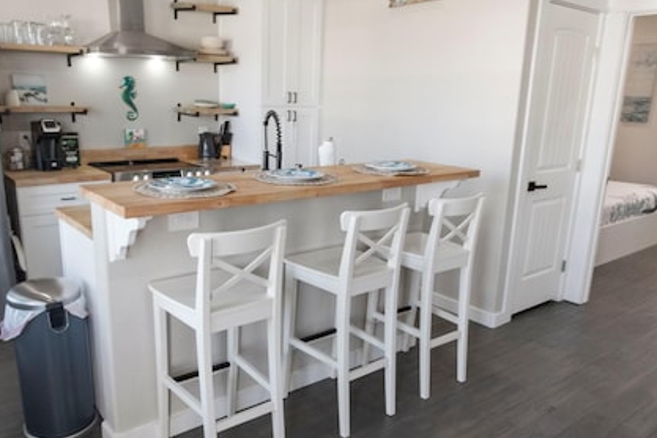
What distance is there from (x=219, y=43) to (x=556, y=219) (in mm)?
3145

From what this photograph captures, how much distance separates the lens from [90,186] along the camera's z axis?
2.20m

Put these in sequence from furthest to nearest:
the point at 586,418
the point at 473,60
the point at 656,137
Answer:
the point at 656,137 > the point at 473,60 > the point at 586,418

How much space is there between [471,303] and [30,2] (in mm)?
3880

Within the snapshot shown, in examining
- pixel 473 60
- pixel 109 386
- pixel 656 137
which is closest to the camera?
pixel 109 386

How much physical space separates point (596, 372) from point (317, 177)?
2.04 m

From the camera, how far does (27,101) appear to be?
13.1 ft

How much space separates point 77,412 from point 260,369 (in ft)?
2.86

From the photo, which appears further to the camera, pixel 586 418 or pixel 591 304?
pixel 591 304

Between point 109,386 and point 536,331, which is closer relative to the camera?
point 109,386

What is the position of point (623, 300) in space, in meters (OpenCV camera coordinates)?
(2.33, 0.65, 4.48)

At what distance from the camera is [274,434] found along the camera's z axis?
2199 mm

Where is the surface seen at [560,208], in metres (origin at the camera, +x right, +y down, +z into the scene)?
(1.69, -0.07, 4.13)

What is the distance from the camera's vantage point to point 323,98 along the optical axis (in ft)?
16.4

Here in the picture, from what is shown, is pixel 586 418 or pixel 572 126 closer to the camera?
pixel 586 418

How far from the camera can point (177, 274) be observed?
232 cm

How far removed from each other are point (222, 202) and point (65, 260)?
3.33 feet

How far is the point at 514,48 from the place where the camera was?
3495mm

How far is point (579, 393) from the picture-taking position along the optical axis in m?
2.98

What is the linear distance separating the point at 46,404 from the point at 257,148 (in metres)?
3.04

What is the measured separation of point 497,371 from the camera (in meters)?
3.18

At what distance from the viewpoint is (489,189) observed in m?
3.75

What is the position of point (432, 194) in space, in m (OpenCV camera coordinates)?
(0.58, -0.13, 3.12)
